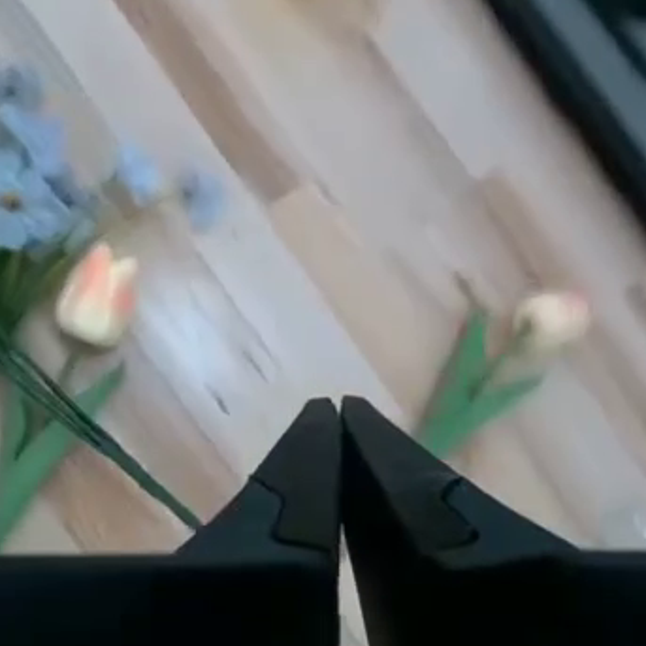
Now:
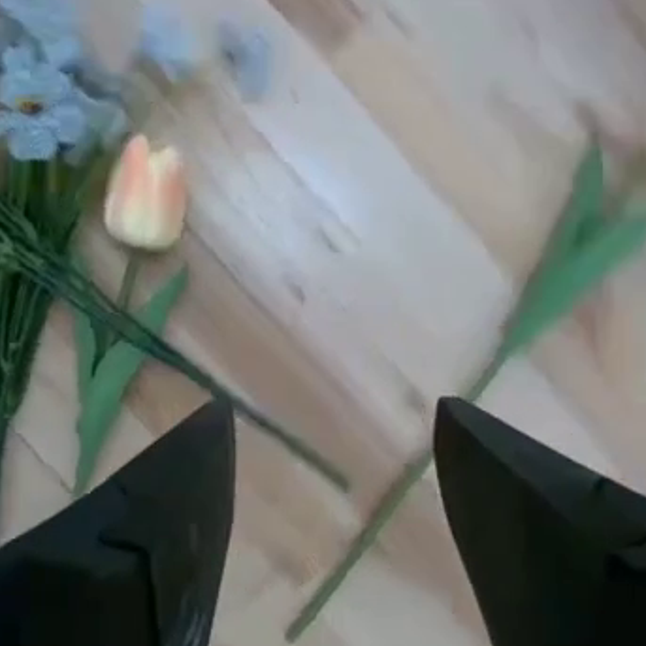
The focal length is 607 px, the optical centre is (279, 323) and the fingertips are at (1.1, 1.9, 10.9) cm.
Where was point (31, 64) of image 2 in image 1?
[17, 168]
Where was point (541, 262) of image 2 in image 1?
[430, 406]
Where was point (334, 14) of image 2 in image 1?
[278, 176]
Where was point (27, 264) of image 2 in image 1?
out of view
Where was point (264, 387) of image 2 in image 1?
[183, 487]
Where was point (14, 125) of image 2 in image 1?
out of view
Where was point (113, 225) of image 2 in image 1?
[65, 317]
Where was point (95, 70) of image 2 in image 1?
[70, 184]
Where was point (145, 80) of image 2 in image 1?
[109, 201]
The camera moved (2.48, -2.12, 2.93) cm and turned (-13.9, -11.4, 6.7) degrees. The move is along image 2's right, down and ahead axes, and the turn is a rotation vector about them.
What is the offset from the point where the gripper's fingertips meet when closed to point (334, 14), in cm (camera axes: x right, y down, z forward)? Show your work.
In image 1: (278, 176)
Lens distortion: small
Without the rotation = (278, 176) rotated by (13.9, 11.4, -6.7) degrees = (378, -4)
Parallax in x = 378 − 334 = 44 px
Pixels from centre = 378 − 279 = 99 px
Depth = (focal length × move right − pixels from centre × move ahead) ÷ parallax = (607 × 2.48 − 99 × 2.93) ÷ 44 = (1505.36 − 290.07) ÷ 44 = 1215.29 ÷ 44 = 27.6 cm
Right of the camera ≈ 2.5 cm
Down from the camera ≈ -14.2 cm
From the fingertips = (right, down, depth) − fingertips = (2.5, -14.2, 27.6) − (1.1, 1.9, 10.9) = (1.4, -16.1, 16.7) cm
Is that point where the fingertips would close? no
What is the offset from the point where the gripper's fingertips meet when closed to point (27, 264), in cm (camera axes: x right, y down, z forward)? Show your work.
In image 1: out of view, so can't triangulate
Depth ≈ 26.8 cm
Right of the camera = (x − centre x) × depth ÷ focal length = (27 − 279) × 26.8 ÷ 607 = -11.1 cm
Down from the camera = (y − centre y) × depth ÷ focal length = (264 − 323) × 26.8 ÷ 607 = -2.6 cm
From the fingertips = (right, down, depth) − fingertips = (-11.1, -2.6, 26.8) − (1.1, 1.9, 10.9) = (-12.2, -4.5, 15.9) cm
Is that point where the fingertips would close? no
